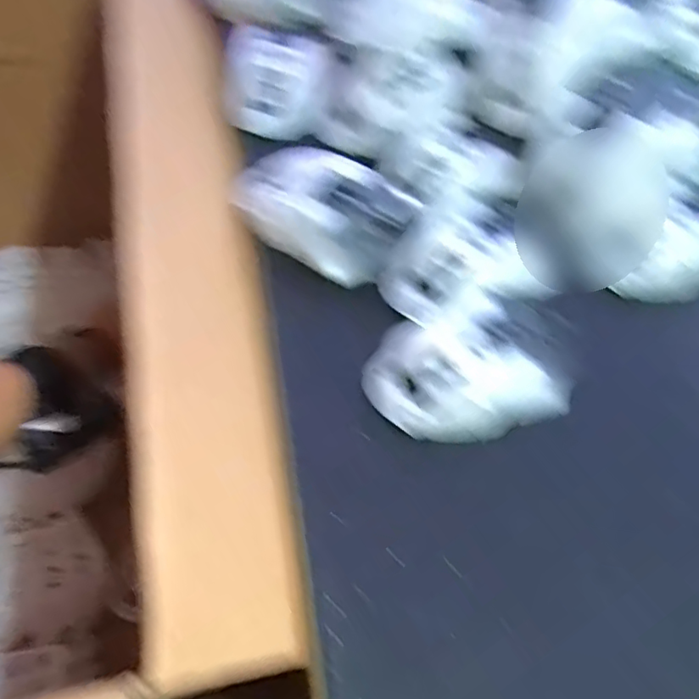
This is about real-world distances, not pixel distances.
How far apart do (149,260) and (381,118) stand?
21.0 cm

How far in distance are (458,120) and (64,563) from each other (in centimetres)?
49.4

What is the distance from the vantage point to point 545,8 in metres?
0.350

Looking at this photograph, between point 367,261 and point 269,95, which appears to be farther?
point 269,95

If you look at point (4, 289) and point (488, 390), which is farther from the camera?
point (4, 289)

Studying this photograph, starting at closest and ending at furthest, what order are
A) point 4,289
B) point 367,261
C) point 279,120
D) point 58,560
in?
point 367,261
point 279,120
point 58,560
point 4,289

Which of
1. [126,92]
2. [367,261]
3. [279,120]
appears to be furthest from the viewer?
[279,120]

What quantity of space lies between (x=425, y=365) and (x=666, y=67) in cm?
26.7

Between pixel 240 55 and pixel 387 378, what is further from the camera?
pixel 240 55

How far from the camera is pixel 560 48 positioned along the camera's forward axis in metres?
0.360

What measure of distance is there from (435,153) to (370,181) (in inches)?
1.85

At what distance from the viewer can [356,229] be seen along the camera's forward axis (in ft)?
1.134

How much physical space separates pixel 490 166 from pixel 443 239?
70mm

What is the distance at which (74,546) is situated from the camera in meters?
0.517

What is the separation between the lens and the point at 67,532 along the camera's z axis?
519 millimetres

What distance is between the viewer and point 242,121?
41.0 centimetres

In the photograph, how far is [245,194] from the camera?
0.367 metres

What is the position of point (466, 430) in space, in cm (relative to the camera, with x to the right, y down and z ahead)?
(6.1, 4.3, 29.9)

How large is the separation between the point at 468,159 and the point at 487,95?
50 millimetres

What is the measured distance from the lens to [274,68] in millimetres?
417

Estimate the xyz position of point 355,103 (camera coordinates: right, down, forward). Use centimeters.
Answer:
(0.5, -17.5, 40.6)

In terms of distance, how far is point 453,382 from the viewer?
0.970ft

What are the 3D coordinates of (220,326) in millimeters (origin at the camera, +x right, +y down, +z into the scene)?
(-71, -13, 316)
